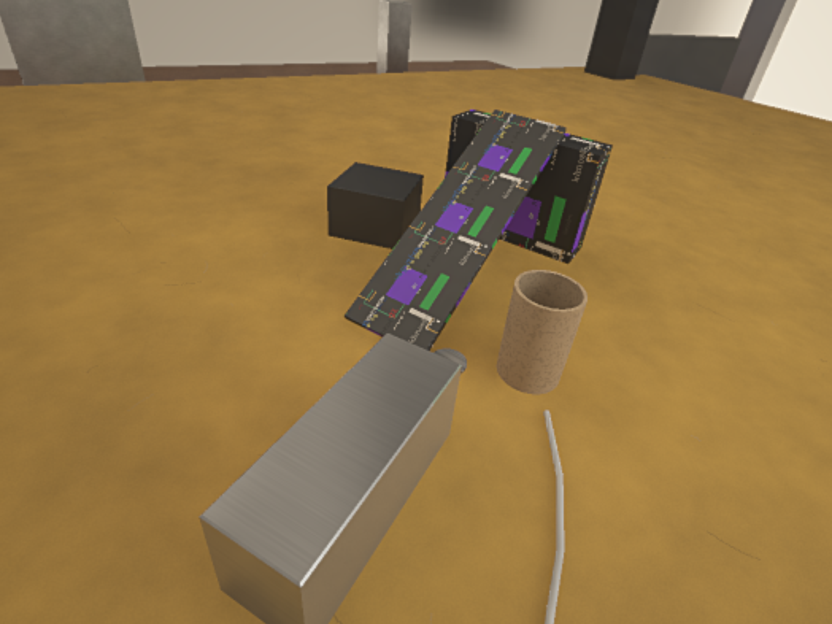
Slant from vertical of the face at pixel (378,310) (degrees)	61
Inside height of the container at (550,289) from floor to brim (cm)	5.7
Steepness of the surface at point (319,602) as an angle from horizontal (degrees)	90
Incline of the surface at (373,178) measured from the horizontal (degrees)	0
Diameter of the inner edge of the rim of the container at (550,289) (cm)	3.9
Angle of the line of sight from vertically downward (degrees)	53
